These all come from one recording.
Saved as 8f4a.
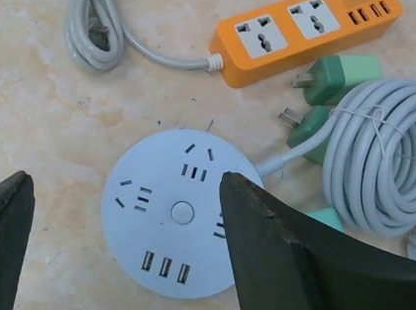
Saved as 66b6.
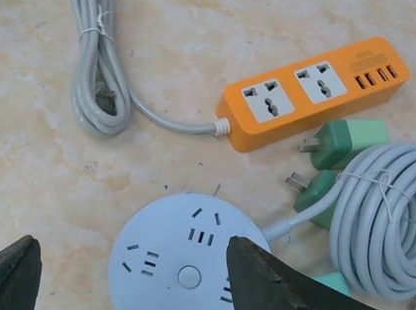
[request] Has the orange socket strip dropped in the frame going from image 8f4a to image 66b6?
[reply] Yes.
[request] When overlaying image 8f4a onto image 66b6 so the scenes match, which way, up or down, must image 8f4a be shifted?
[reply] Down.
